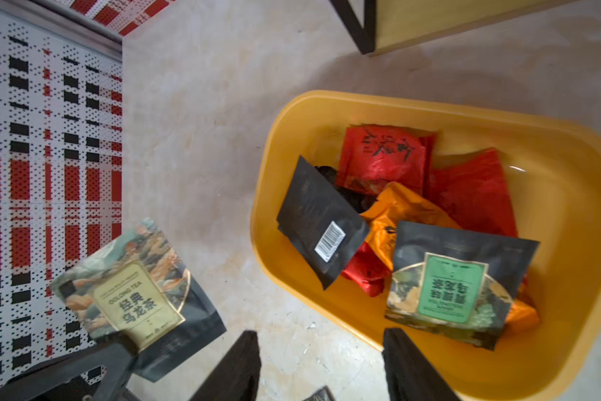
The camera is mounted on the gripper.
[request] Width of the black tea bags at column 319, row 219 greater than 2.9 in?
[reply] Yes.
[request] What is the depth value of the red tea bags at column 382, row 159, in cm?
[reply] 20.9
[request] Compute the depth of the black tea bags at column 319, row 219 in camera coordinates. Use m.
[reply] 0.217
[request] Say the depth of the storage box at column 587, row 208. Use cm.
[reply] 15.9
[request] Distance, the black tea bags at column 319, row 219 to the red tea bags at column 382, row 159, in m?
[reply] 0.073
